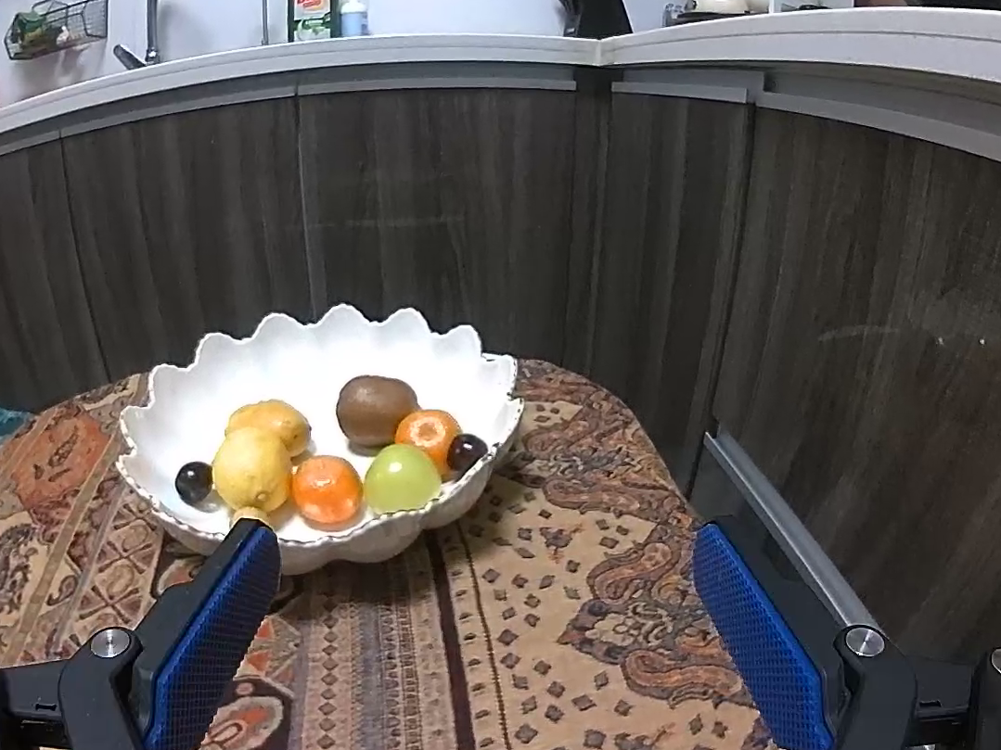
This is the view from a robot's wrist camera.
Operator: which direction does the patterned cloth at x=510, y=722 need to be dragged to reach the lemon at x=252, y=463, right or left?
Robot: left
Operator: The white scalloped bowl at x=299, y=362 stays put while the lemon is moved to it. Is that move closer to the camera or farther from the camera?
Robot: farther
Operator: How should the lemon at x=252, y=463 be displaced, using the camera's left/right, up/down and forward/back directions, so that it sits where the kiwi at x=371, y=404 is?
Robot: right 6.3 cm, then up 3.2 cm, then forward 6.8 cm
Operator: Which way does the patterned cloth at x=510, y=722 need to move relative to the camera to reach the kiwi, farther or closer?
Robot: farther
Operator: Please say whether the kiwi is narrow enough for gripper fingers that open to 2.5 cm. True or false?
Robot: false
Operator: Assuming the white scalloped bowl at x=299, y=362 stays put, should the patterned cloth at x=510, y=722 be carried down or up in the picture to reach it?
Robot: up
